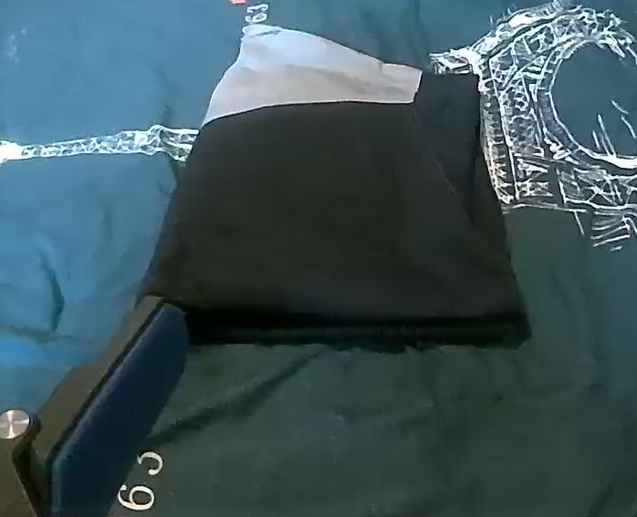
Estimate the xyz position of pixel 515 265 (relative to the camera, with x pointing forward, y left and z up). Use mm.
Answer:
(388, -140, -8)

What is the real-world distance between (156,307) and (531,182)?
38.5cm

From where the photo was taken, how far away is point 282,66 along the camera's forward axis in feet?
1.776

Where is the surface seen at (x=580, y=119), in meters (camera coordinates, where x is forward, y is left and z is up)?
(0.449, -0.232, 0.119)

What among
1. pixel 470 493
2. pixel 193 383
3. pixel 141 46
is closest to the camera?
pixel 470 493

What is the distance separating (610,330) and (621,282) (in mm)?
39

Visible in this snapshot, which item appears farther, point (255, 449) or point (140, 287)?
point (140, 287)

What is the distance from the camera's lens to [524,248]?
15.48 inches

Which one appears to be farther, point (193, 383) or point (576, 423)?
point (193, 383)

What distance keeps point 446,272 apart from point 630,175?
0.592ft

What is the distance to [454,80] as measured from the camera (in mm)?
505

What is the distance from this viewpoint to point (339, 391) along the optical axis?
350 mm

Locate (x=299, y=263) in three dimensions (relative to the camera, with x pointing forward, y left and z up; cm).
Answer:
(38.1, 1.3, -0.4)

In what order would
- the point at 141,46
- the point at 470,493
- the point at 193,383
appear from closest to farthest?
1. the point at 470,493
2. the point at 193,383
3. the point at 141,46

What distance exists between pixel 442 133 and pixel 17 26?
27.67 inches

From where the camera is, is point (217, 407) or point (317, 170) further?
point (317, 170)

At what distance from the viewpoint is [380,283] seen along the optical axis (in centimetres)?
36.6

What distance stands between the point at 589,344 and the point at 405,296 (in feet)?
0.412

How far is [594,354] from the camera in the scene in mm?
330

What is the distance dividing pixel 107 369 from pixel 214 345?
0.298 m

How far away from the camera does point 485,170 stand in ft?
1.419

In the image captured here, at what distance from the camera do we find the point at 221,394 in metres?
0.359

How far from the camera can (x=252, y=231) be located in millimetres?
403
